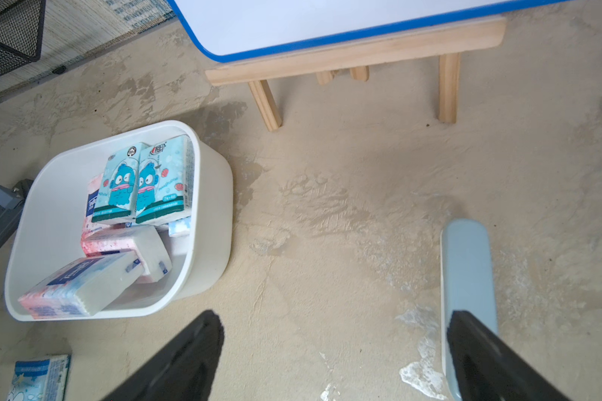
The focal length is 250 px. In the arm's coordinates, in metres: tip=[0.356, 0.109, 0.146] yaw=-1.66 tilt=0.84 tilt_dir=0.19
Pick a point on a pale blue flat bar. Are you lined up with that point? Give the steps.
Pale blue flat bar: pixel (468, 265)
Going straight down, the gripper lands at: (381, 300)
Error right in the picture ≈ 0.064 m
Error up in the picture ≈ 0.025 m
Picture right, in the arm's axes = (cos(yaw), sin(yaw)) = (cos(-1.66), sin(-1.66)) = (-0.089, -0.996)
Picture up, in the arm's axes = (-sin(yaw), cos(yaw)) = (0.996, -0.089)
Move = error right × picture right + error up × picture up = 0.064 × (-0.089, -0.996) + 0.025 × (0.996, -0.089) = (0.019, -0.066) m
Target = tip + move = (0.356, 0.109) + (0.019, -0.066) = (0.375, 0.043) m
Distance to move = √(0.019² + (-0.066)²) = 0.069 m
Lined up (within 0.02 m)? 0.069 ≥ 0.02, so no
